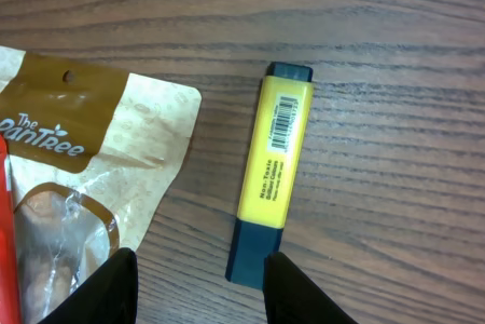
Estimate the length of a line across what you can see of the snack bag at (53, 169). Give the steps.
Physical size ≈ 14.1 cm
Edge pixels: (22, 315), (77, 62)
Apparent size = √((77 − 22)² + (315 − 62)²) = 259 px
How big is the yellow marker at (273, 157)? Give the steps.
Physical size ≈ 11.3 cm
Edge pixels: (249, 285), (292, 65)
Apparent size = √((292 − 249)² + (285 − 65)²) = 224 px
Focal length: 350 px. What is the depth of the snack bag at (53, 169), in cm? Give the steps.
Distance = focal length × physical size / apparent size = 350 × 14.1 / 259 = 19.1 cm
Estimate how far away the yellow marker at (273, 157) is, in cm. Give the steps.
Distance = focal length × physical size / apparent size = 350 × 11.3 / 224 = 17.7 cm
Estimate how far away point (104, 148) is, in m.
0.187
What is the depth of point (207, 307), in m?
0.199
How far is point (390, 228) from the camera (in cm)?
18.1
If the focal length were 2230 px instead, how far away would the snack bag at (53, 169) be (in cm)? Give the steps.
Distance = focal length × physical size / apparent size = 2230 × 14.1 / 259 = 121.4 cm
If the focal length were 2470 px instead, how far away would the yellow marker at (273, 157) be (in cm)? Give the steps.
Distance = focal length × physical size / apparent size = 2470 × 11.3 / 224 = 124.6 cm
